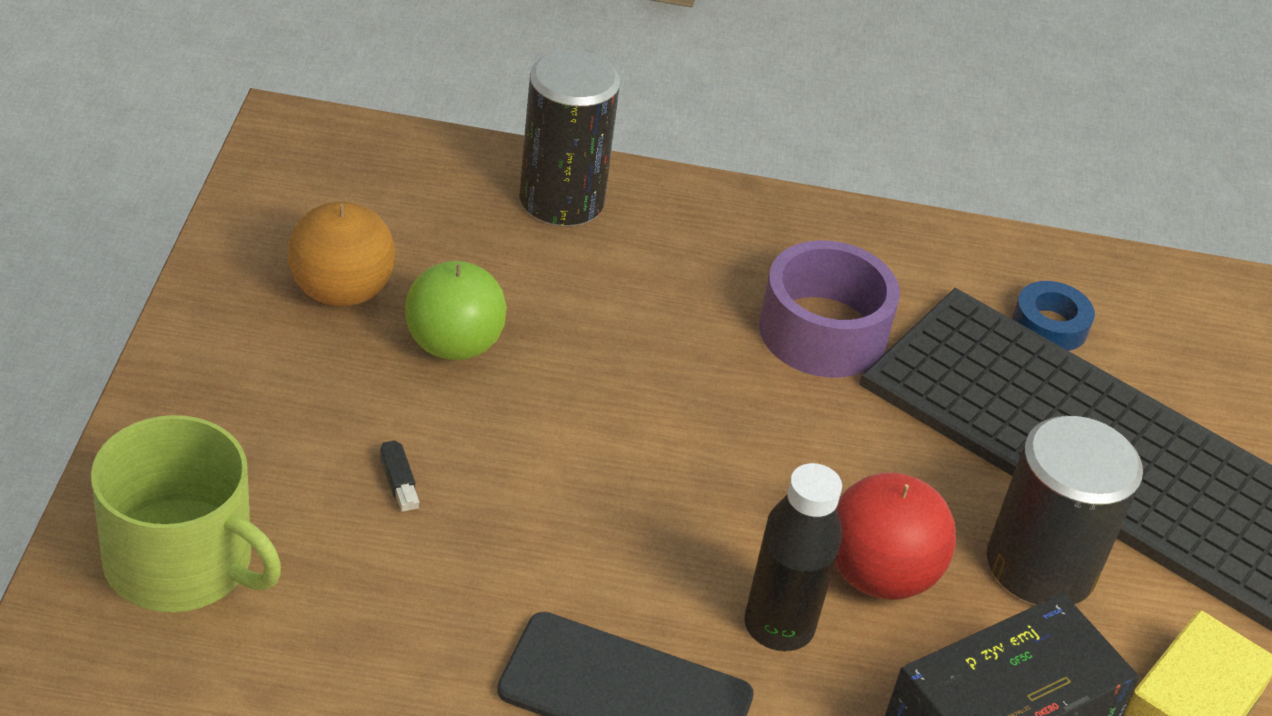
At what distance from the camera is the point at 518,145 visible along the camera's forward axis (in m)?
1.525

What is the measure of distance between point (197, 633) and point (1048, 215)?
6.019ft

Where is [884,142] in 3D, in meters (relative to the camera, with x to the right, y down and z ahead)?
(0.365, -0.317, 2.817)

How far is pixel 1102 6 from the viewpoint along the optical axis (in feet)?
10.332

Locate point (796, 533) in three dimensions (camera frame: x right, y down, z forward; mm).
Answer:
(94, 103, 1124)

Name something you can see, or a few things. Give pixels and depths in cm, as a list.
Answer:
- can (568, 137): 139.6 cm

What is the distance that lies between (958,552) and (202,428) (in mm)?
495

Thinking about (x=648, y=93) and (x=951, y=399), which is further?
(x=648, y=93)

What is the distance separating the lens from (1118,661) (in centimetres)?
111.9

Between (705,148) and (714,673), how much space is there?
5.482 feet

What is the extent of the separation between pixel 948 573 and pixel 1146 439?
0.196 meters

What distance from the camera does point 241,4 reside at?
2888 mm

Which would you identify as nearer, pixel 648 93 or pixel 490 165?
pixel 490 165

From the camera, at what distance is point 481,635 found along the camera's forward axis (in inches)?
46.25

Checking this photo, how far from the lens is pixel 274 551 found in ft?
3.709

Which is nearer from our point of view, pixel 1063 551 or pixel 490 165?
pixel 1063 551

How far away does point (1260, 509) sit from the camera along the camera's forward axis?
4.286 feet

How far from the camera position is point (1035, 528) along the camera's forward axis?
1.196 m
